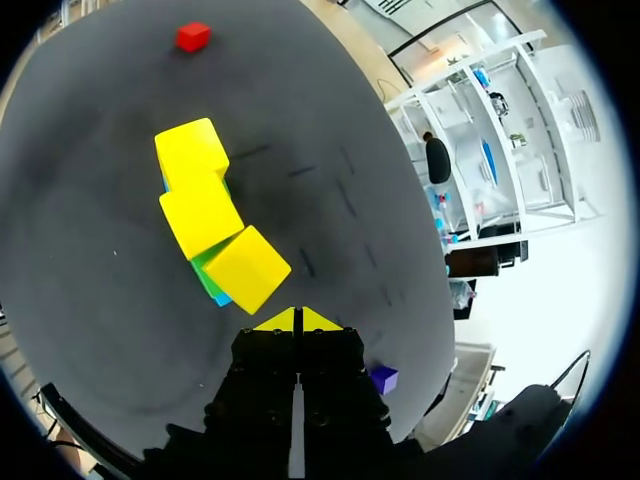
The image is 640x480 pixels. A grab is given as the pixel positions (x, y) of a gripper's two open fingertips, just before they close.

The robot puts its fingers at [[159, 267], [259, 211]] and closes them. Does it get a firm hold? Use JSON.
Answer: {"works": true}

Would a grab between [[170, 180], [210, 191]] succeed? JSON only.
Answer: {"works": false, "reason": "too_narrow"}

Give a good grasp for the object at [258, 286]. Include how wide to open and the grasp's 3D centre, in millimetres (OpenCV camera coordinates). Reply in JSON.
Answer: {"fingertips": [[161, 250], [238, 206]], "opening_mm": 53, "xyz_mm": [-59, -3, 108]}

